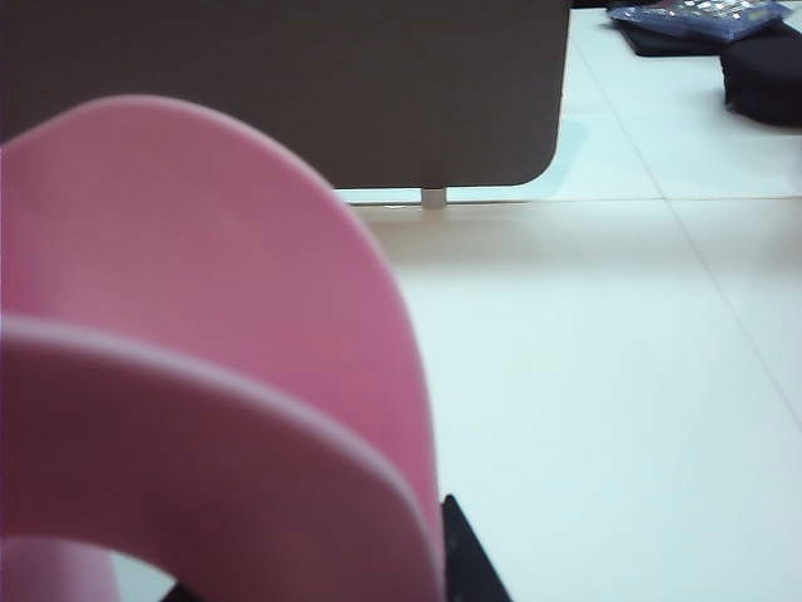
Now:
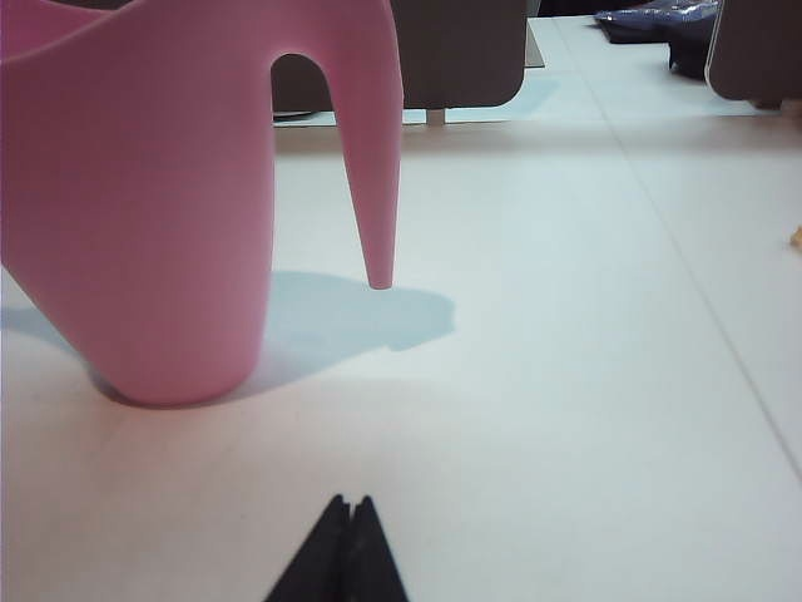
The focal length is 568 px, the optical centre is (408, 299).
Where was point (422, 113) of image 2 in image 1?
[417, 192]
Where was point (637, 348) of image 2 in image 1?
out of view
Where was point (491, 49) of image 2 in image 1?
[514, 116]
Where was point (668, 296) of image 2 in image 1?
out of view
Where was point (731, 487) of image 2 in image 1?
out of view
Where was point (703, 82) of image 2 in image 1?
[773, 128]
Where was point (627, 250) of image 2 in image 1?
[771, 527]
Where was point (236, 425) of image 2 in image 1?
out of view
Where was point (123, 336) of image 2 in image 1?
out of view
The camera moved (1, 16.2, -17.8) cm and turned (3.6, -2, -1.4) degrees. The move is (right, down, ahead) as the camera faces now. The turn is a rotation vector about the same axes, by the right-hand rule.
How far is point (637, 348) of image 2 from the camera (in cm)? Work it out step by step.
Same point in image 1: out of view, so can't triangulate
Depth ≈ 33.5 cm
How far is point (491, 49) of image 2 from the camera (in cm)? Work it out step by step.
Same point in image 1: (514, 116)
Lens distortion: small
Corrected for the turn = (514, 116) rotated by (-3.6, 2, 1.4) degrees = (537, 156)
Shift in y = 156 - 49 = 107 px
Pixels from centre = 156 - 299 = -143 px
Depth = (focal length × move down - pixels from centre × move ahead) / shift = (568 × 16.2 - (-143) × (-17.8)) / 107 = (9201.6 - 2545.4) / 107 = 6656.2 / 107 = 62.2 cm
